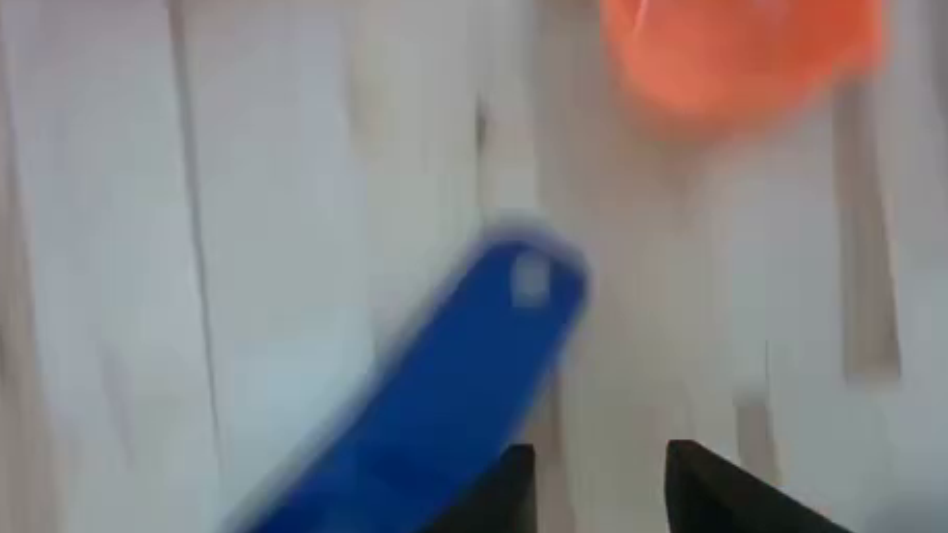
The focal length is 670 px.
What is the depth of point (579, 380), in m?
0.174
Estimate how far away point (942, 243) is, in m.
0.173
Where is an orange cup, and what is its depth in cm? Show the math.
Position in the image: (733, 44)
Opposite edges: (612, 50), (882, 50)
Apparent size = 882 - 612 = 270 px
Real size ≈ 5.9 cm
Depth = focal length · real size / apparent size = 670 · 5.9 / 270 = 14.6 cm
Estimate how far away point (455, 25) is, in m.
0.174
